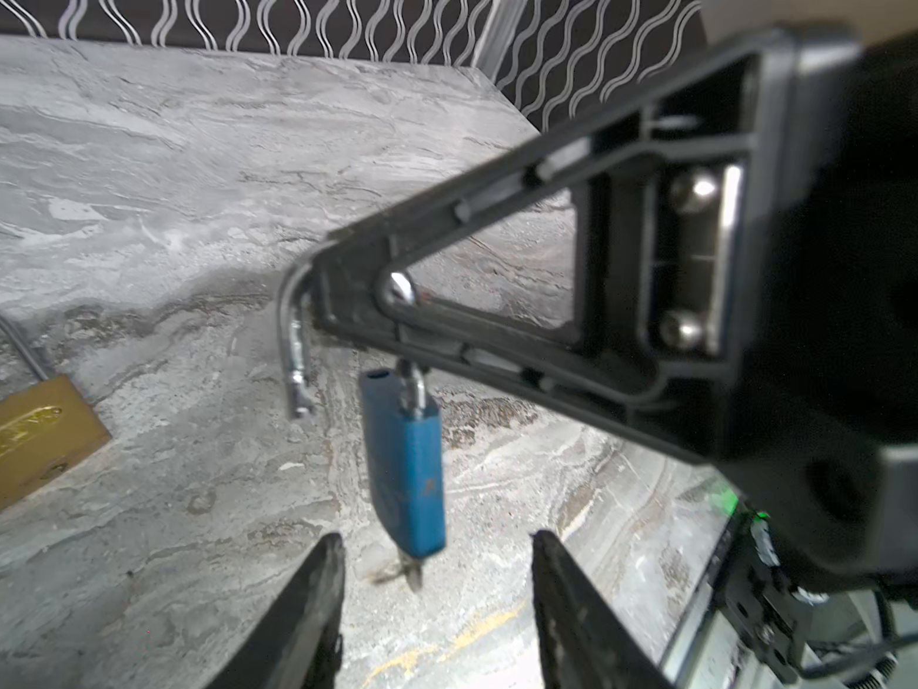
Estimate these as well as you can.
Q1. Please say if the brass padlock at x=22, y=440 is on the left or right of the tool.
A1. Left.

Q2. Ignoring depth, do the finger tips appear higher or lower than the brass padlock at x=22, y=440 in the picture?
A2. Lower.

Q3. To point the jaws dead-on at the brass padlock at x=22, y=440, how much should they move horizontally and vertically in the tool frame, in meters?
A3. 0.213 m to the left, 0.051 m down.

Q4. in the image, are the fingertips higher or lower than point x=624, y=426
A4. Lower.

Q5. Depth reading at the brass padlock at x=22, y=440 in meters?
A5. Approximately 0.203 m.

